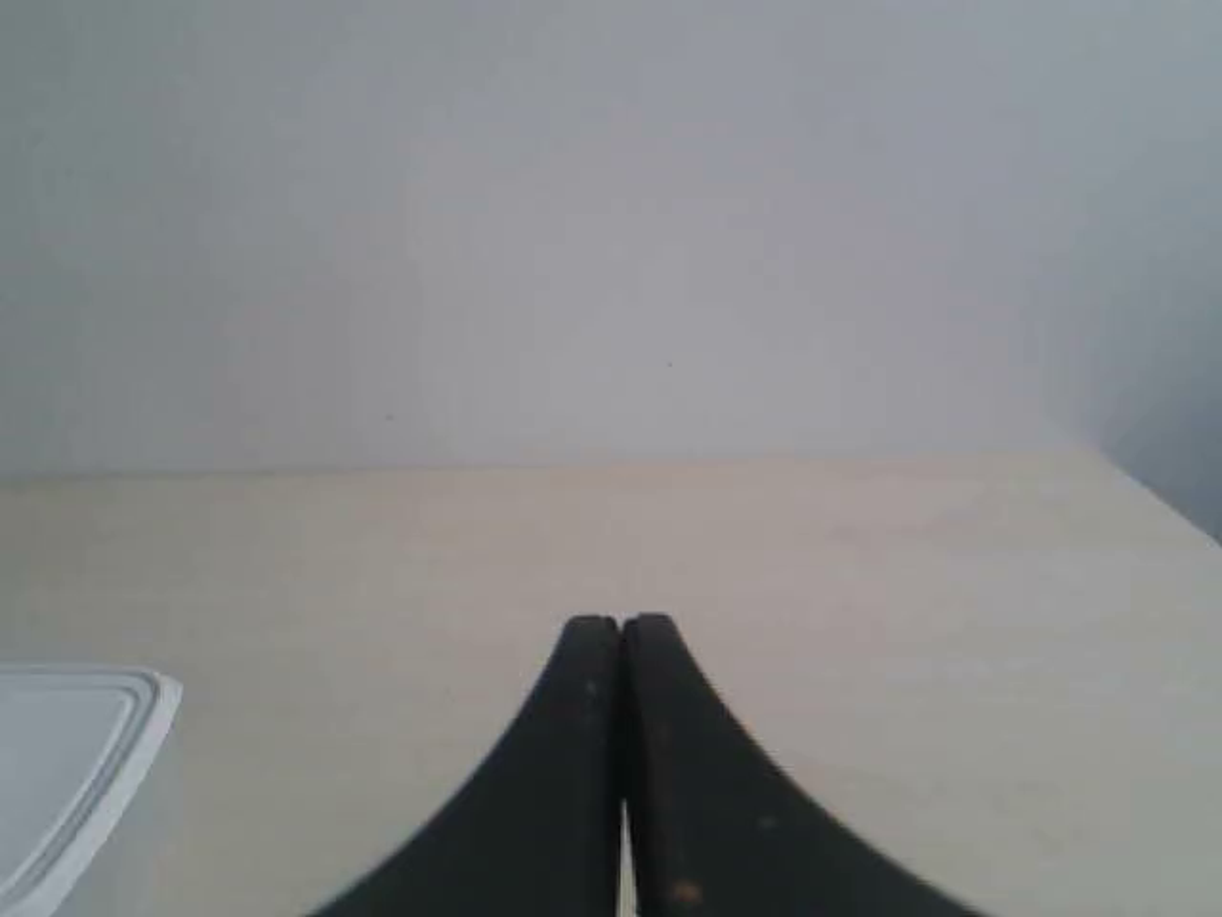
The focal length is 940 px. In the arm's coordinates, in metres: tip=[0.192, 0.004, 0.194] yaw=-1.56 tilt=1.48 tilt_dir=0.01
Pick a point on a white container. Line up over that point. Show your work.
White container: at (67, 767)
Where the gripper would land: below the image
Error right in the image ~ -0.222 m
Error up in the image ~ 0.203 m
Image right, in the arm's axes = (cos(yaw), sin(yaw)) = (cos(-1.56), sin(-1.56)) = (0.011, -1.000)
Image up, in the arm's axes = (-sin(yaw), cos(yaw)) = (1.000, 0.011)
Move = error right * image right + error up * image up = -0.222 * (0.011, -1.000) + 0.203 * (1.000, 0.011) = (0.201, 0.224) m
Target = tip + move = (0.192, 0.004) + (0.201, 0.224) = (0.393, 0.228) m
Distance to move = sqrt(0.201**2 + 0.224**2) = 0.301 m
Already lined up (within 0.02 m)? 0.301 >= 0.02, so no
